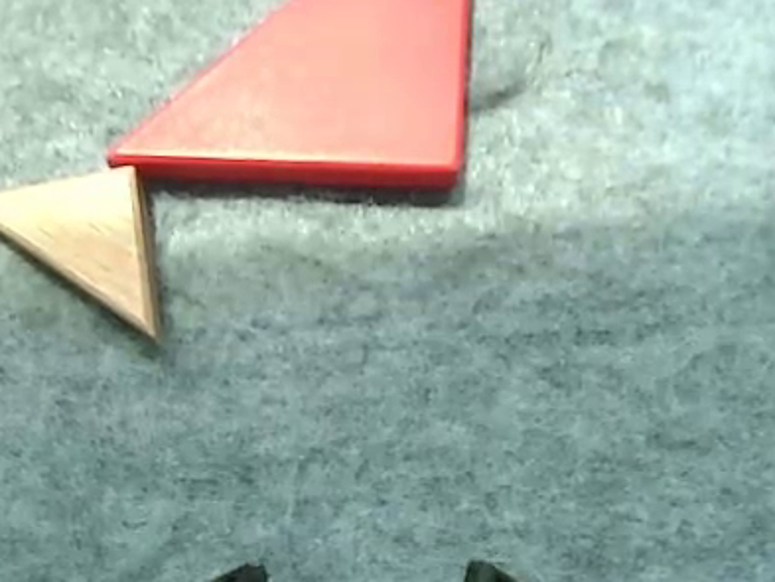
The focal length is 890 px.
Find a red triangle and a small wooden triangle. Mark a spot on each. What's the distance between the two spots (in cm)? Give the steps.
Red triangle: at (342, 89), depth ~ 17.1 cm
Small wooden triangle: at (83, 227), depth ~ 16.8 cm
Gap across the image ~ 5.6 cm
Depth gap = 17.1 - 16.8 = 0.3 cm
Straight-line distance = sqrt(gap across the image**2 + depth gap**2) = sqrt(5.6**2 + 0.3**2) = 5.6 cm
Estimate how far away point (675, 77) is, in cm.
17.7
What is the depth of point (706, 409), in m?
0.167
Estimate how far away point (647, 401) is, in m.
0.168
